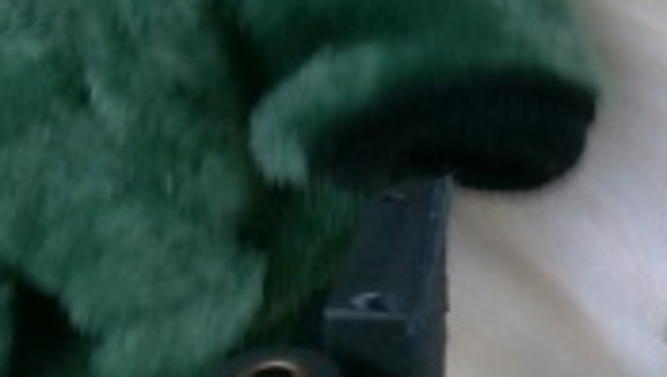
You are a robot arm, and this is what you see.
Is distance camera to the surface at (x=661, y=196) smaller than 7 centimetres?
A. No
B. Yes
A

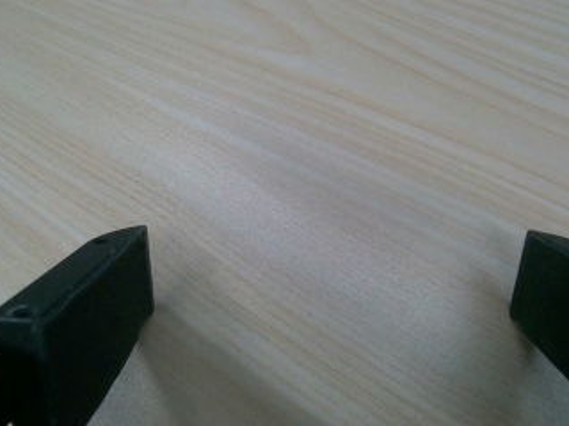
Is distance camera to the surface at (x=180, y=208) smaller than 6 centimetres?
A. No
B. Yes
A

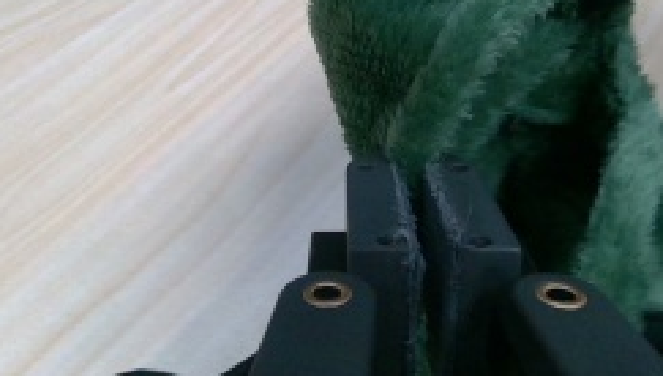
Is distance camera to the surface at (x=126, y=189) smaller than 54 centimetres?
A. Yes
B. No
A

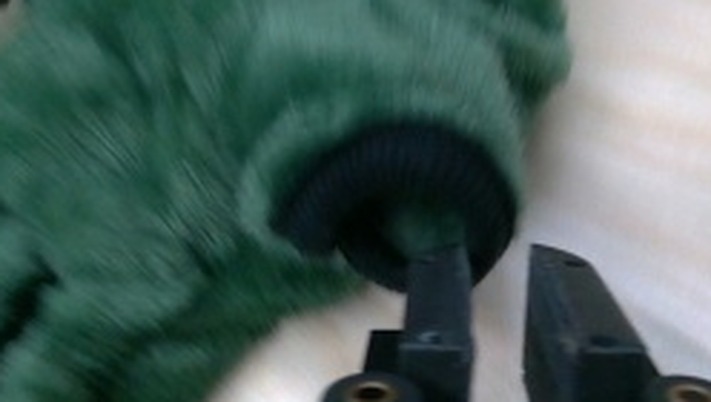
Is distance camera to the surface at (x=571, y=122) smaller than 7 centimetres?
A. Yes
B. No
B

